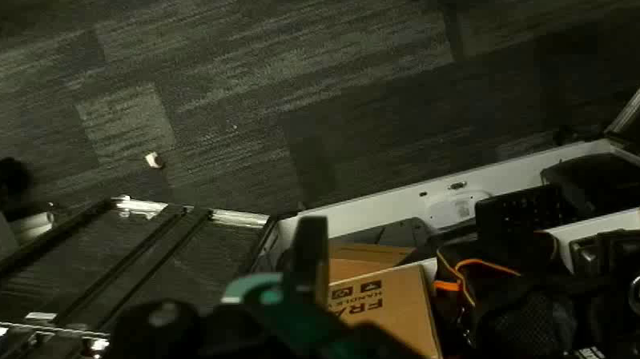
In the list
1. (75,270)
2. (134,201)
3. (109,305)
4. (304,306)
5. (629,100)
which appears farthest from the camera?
(134,201)

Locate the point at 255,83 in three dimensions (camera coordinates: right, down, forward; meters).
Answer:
(-0.164, -0.247, 1.559)

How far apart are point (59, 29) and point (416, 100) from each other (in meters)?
0.916

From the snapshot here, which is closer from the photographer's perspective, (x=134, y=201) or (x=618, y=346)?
(x=618, y=346)

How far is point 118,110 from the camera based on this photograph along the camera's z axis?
63.43 inches

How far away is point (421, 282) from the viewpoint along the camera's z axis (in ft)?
2.936

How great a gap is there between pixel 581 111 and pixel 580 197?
18.54 inches

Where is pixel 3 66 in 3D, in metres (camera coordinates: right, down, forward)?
(-0.800, -0.285, 1.614)

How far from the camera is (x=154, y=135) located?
1.617 metres

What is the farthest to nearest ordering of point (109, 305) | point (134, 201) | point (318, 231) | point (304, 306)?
point (134, 201) → point (109, 305) → point (318, 231) → point (304, 306)

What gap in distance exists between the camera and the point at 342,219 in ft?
4.688

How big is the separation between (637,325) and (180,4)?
126.5 centimetres

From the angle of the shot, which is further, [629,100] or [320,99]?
[320,99]

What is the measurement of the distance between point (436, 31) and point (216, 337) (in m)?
1.454

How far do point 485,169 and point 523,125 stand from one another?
0.210 m

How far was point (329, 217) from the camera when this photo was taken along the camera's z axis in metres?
1.433

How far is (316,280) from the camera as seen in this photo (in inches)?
5.11

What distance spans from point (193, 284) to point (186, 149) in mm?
650

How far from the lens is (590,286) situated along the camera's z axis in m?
0.765

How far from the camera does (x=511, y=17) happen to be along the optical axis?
1446mm

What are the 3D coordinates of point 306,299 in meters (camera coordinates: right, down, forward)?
(-0.003, 0.024, 0.116)

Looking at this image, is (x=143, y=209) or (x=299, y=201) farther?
(x=299, y=201)

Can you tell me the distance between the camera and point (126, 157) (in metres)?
1.637
